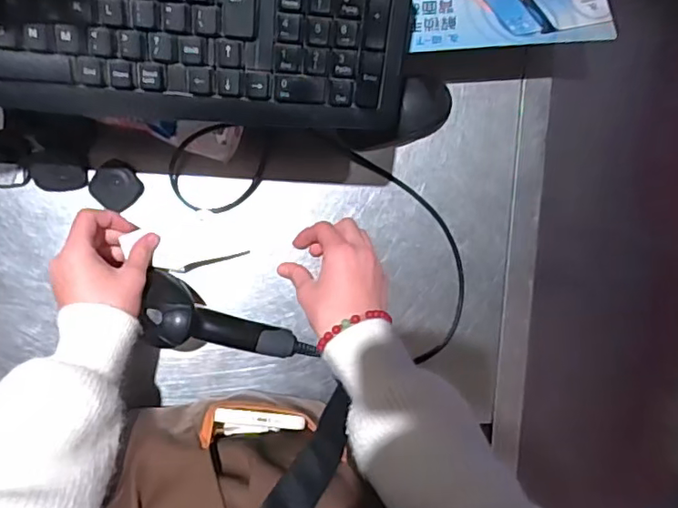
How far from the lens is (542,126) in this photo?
1.952ft

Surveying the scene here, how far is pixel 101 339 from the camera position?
1.497ft

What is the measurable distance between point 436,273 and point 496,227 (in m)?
0.079

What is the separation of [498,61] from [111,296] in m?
0.425

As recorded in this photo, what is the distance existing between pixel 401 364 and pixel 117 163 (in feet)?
1.031

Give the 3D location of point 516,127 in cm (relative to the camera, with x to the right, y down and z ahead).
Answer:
(18.3, -13.1, 59.4)

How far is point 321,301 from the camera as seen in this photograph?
49.3 centimetres

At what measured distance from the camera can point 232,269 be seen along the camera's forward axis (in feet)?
1.895

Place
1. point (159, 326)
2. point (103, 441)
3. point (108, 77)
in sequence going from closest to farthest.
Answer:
point (108, 77) → point (103, 441) → point (159, 326)

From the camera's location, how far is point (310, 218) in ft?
1.909

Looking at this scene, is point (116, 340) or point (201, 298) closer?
point (116, 340)

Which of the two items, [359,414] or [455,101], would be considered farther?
[455,101]

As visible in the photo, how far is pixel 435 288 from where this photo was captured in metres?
0.597

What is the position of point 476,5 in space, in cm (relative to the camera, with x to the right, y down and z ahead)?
(12.2, -22.2, 51.2)

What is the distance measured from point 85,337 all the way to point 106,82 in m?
0.202

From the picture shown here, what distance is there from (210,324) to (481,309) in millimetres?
282

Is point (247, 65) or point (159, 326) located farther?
point (159, 326)

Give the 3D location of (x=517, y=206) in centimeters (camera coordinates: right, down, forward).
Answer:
(18.6, -5.0, 60.0)

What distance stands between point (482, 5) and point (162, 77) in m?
0.299

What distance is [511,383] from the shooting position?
0.622m

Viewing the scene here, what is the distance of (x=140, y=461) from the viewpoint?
1.441 feet

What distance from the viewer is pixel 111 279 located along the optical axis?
48.0 centimetres

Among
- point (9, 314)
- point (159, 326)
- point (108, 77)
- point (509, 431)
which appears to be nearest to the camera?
point (108, 77)
